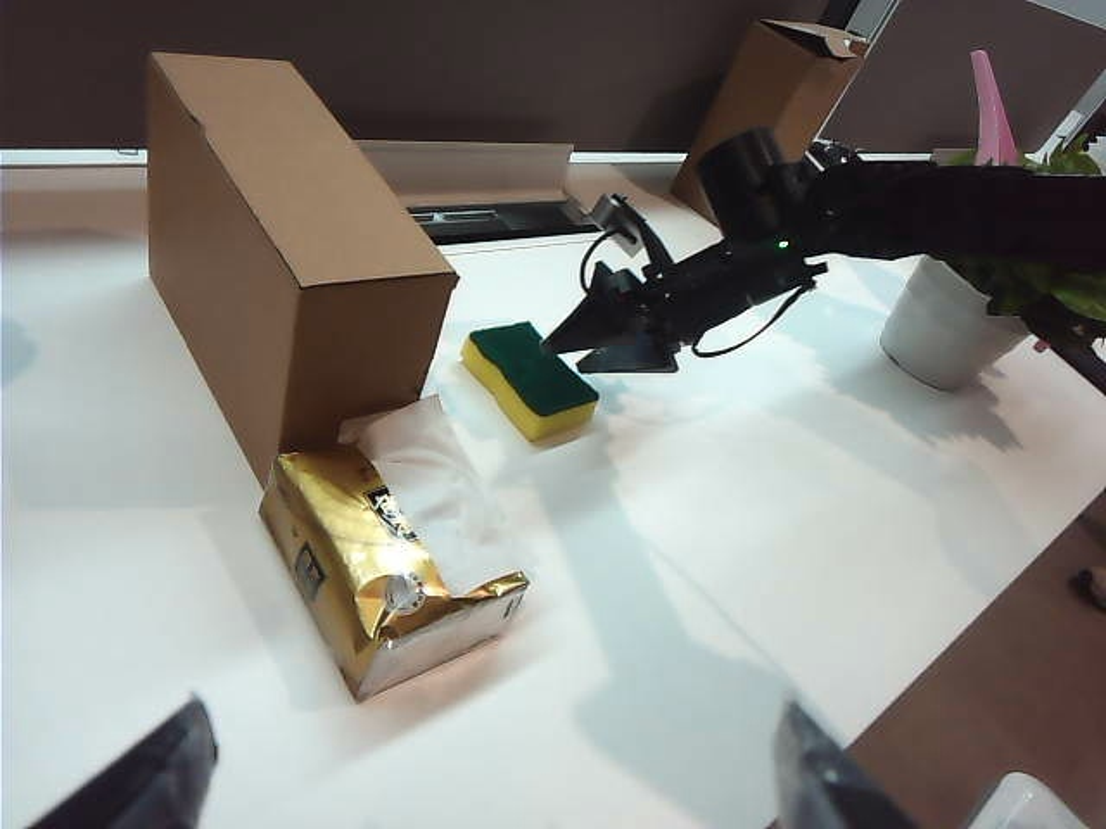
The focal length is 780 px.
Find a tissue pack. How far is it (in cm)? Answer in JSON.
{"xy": [389, 572], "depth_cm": 41.5}
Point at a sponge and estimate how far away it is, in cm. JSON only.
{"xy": [531, 380], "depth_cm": 63.1}
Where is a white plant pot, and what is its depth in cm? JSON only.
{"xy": [944, 320], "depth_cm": 89.8}
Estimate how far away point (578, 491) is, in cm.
60.3
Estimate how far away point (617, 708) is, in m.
0.48
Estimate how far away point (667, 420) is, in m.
0.71
